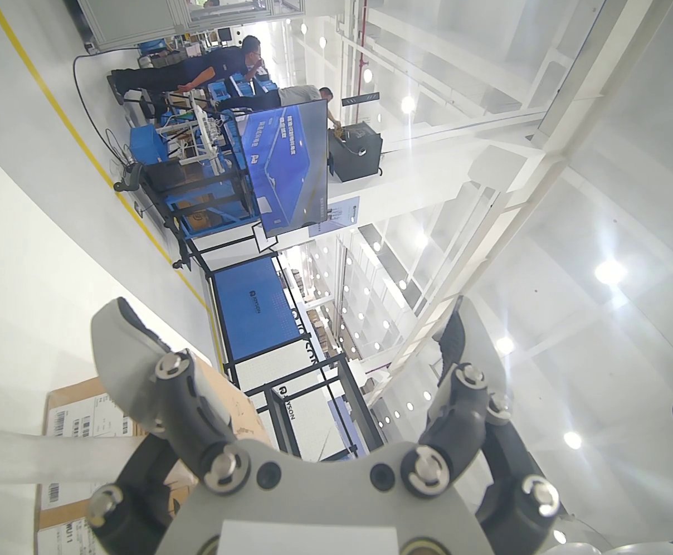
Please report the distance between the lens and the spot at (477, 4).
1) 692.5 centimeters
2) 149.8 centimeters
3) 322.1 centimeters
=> 3) 322.1 centimeters
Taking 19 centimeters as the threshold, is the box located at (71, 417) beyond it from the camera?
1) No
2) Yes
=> 2) Yes
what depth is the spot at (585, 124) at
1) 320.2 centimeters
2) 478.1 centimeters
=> 1) 320.2 centimeters
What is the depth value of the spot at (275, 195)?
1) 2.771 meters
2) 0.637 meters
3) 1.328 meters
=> 1) 2.771 meters
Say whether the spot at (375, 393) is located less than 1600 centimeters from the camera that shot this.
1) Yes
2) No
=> 1) Yes
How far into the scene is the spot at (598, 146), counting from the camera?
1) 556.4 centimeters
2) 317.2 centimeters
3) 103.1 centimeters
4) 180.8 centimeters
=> 2) 317.2 centimeters
